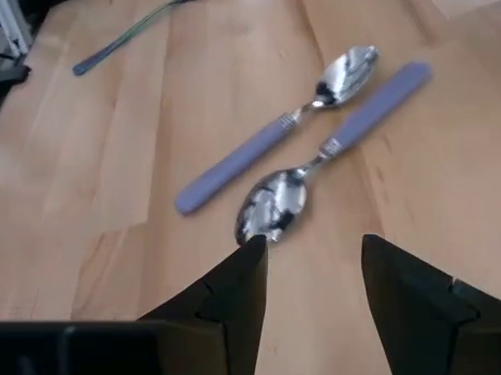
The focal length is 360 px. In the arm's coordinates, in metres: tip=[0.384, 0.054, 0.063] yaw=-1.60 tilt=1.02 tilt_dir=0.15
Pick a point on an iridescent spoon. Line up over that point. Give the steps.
Iridescent spoon: at (139, 27)
Where the gripper would land: (352, 316)
Offset right in the image ≈ -0.198 m
Offset up in the image ≈ 0.324 m
Image right, in the arm's axes = (cos(yaw), sin(yaw)) = (cos(-1.60), sin(-1.60)) = (-0.029, -1.000)
Image up, in the arm's axes = (-sin(yaw), cos(yaw)) = (1.000, -0.029)
Move = offset right × image right + offset up × image up = -0.198 × (-0.029, -1.000) + 0.324 × (1.000, -0.029) = (0.330, 0.189) m
Goal = tip + move = (0.384, 0.054) + (0.330, 0.189) = (0.714, 0.243) m
Distance to move = √(0.330² + 0.189²) = 0.380 m
Lined up already (within 0.02 m)? 0.380 ≥ 0.02, so no
